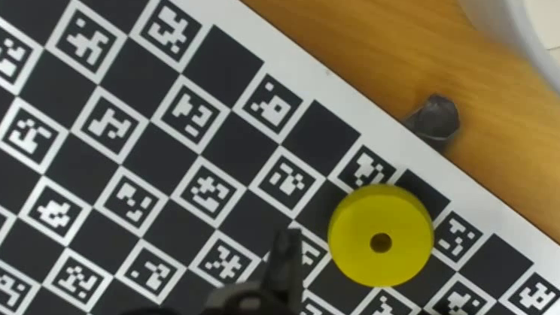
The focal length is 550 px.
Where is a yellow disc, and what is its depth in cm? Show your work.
Location: (380, 224)
Edges: (328, 236), (432, 236)
Size in pixels = 432 − 328 = 104 px
True size ≈ 3.6 cm
Distance from the camera = focal length × true size ÷ size in pixels = 550 × 3.6 ÷ 104 = 19.0 cm
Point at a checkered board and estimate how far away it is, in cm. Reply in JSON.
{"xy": [109, 130], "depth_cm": 19.0}
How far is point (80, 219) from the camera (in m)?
0.20
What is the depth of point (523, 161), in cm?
21.2
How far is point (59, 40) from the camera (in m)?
0.18
